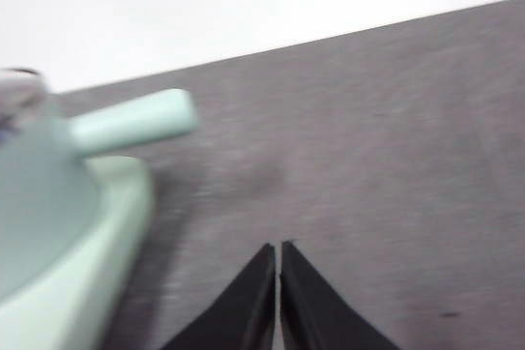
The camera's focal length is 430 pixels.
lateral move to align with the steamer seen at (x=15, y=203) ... Left: 14.5 cm.
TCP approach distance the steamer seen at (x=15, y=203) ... 11.3 cm.
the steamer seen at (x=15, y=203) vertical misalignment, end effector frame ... Down: 4.2 cm.
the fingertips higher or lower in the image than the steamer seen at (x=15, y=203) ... Lower.
